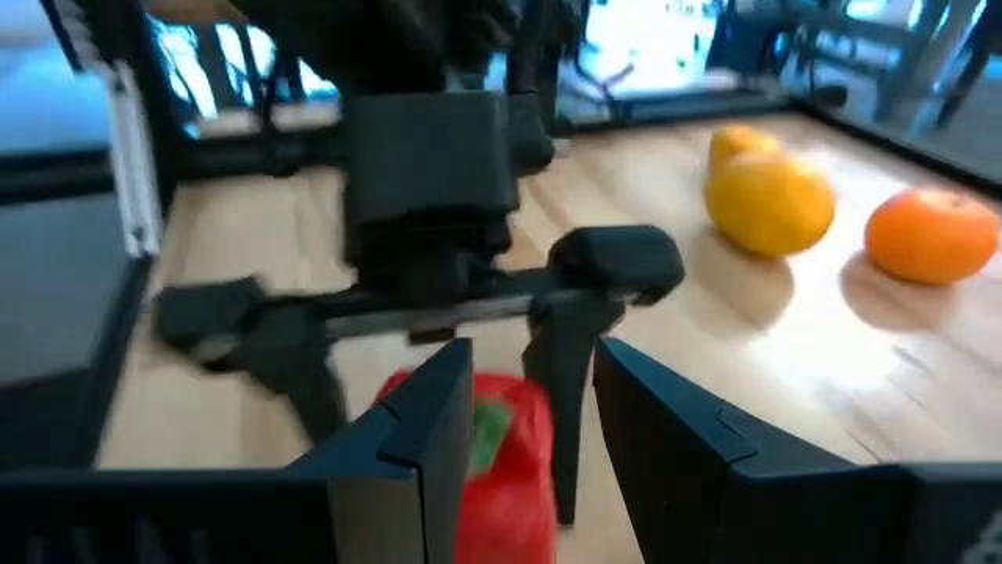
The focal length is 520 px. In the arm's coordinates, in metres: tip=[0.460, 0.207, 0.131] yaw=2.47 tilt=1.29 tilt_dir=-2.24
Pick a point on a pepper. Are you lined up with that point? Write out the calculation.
Pepper: pixel (504, 459)
Going straight down, the gripper lands at: (540, 498)
Gap right in the image ≈ -0.010 m
Gap up in the image ≈ 0.009 m
Image right, in the arm's axes = (cos(yaw), sin(yaw)) = (cos(2.47), sin(2.47)) = (-0.783, 0.622)
Image up, in the arm's axes = (-sin(yaw), cos(yaw)) = (-0.622, -0.783)
Move = gap right × image right + gap up × image up = -0.010 × (-0.783, 0.622) + 0.009 × (-0.622, -0.783) = (0.002, -0.013) m
Goal = tip + move = (0.460, 0.207) + (0.002, -0.013) = (0.462, 0.194) m
Distance to move = √(0.002² + (-0.013)²) = 0.013 m
Lined up (within 0.02 m)? 0.013 < 0.02, so yes
